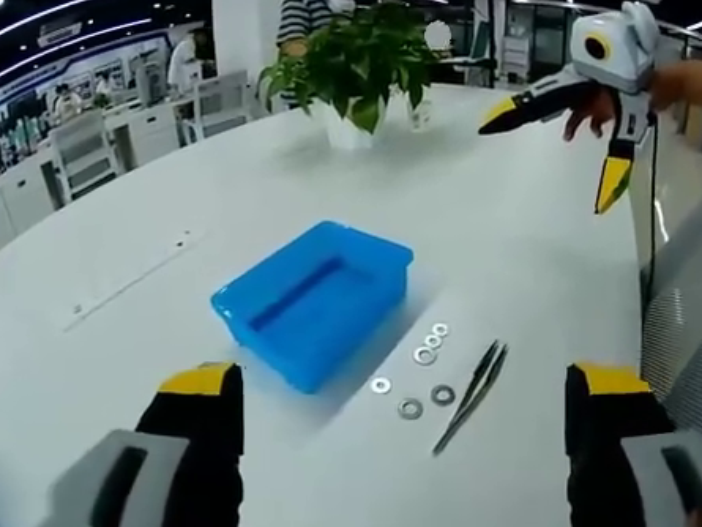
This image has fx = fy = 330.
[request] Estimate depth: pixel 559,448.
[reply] Approx. 18.6 cm.
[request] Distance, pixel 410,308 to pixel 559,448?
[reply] Approx. 19.7 cm.
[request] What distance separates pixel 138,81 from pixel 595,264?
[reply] Approx. 357.4 cm.
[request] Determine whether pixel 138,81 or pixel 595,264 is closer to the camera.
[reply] Pixel 595,264.
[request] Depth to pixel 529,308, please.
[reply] Approx. 30.6 cm.
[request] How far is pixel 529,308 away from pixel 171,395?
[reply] Approx. 32.2 cm.
